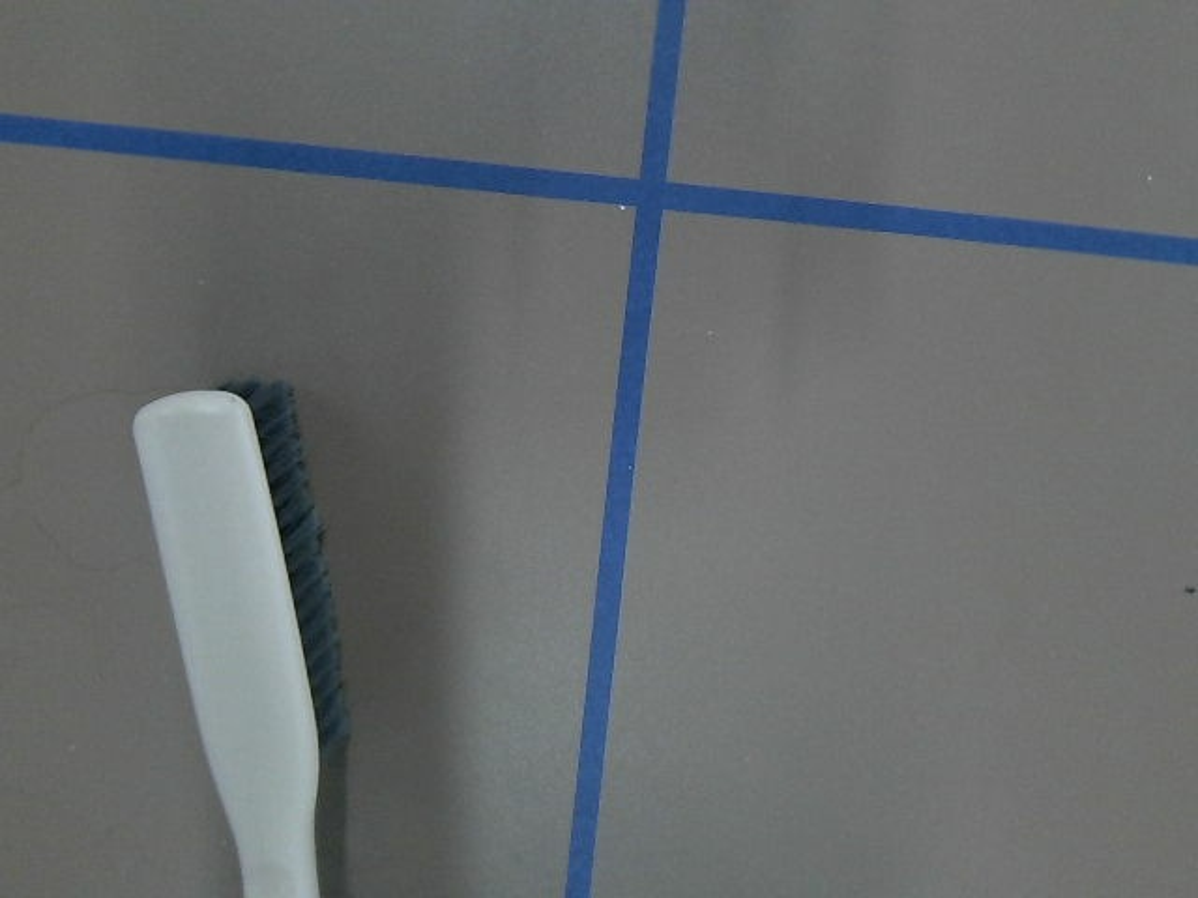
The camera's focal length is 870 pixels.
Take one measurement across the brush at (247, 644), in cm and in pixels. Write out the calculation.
Actual size ≈ 5.7 cm
Opposite edges: (184, 658), (336, 626)
Size in pixels = √((336 − 184)² + (658 − 626)²) = 155 px
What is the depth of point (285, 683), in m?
0.292
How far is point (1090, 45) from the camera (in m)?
0.318
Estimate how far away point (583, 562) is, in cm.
33.5
